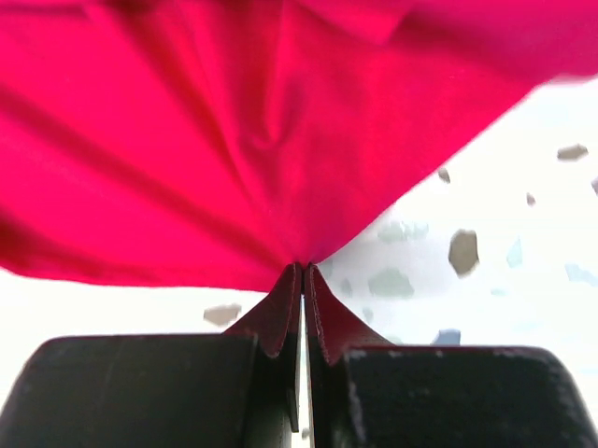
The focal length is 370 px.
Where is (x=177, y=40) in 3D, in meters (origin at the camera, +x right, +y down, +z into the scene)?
(-0.047, -0.069, 0.133)

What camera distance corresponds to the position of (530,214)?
0.474ft

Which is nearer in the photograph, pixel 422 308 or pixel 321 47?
pixel 321 47

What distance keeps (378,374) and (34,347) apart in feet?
0.793

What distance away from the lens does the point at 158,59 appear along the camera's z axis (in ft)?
0.443

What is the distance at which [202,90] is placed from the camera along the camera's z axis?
13.9 centimetres

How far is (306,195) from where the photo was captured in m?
0.145

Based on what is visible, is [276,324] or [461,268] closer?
[276,324]

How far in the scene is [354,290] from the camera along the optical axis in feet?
0.545

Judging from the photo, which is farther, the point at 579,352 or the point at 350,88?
the point at 579,352

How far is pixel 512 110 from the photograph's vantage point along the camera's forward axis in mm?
133

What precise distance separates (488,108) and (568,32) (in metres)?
0.032

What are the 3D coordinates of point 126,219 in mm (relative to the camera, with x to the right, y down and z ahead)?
(-79, -4, 160)

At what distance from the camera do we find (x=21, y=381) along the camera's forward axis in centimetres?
3.2

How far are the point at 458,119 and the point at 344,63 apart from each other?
4.6 cm

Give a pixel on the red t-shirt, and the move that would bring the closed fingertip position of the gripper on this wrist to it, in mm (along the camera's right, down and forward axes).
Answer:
[234,140], offset (-26, -52, -10)

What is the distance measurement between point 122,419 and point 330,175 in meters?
0.121

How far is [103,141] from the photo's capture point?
0.149 m
